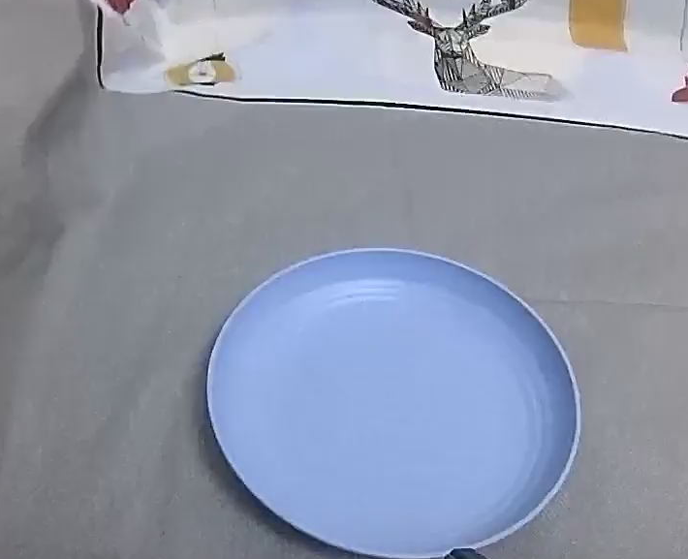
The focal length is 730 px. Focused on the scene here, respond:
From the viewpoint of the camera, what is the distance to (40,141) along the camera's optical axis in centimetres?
41.2

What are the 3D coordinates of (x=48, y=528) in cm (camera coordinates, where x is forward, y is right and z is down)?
(31.2, -14.1, 11.9)

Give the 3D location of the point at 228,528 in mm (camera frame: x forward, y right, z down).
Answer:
(320, -53, 116)

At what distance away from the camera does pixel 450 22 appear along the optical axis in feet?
2.186

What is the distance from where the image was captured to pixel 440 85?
0.612 m

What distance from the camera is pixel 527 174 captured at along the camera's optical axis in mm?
531

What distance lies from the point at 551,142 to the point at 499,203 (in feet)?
0.331

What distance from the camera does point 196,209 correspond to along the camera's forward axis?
0.484m

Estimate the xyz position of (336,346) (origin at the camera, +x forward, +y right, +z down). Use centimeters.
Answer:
(39.6, -0.4, 3.7)

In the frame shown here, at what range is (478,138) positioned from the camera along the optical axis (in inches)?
22.12

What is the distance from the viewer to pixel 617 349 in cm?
41.8

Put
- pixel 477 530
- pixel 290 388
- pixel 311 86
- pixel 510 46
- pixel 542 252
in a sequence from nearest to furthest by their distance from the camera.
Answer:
pixel 477 530, pixel 290 388, pixel 542 252, pixel 311 86, pixel 510 46

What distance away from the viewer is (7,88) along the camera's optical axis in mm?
382

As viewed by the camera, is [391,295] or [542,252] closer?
[391,295]

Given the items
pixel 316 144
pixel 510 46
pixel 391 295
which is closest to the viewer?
pixel 391 295

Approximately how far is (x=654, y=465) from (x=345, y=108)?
0.362 meters

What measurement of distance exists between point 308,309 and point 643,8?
497mm

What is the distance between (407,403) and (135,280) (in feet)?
0.605

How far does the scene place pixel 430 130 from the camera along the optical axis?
565 millimetres

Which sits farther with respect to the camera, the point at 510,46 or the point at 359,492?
the point at 510,46

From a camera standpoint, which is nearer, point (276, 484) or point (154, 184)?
point (276, 484)

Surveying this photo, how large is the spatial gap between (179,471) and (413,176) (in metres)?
0.281

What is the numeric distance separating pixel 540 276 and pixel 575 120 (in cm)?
20.0
